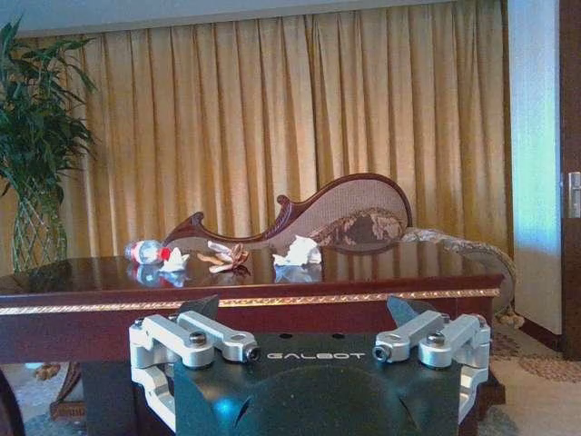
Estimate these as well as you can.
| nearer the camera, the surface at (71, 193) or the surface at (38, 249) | surface at (38, 249) |
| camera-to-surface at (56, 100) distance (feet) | 7.6 |
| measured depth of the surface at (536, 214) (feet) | 6.9 |
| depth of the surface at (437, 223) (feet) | 9.2 |
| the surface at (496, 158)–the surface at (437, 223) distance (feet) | 2.2 |
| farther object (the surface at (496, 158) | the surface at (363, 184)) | surface at (496, 158) |
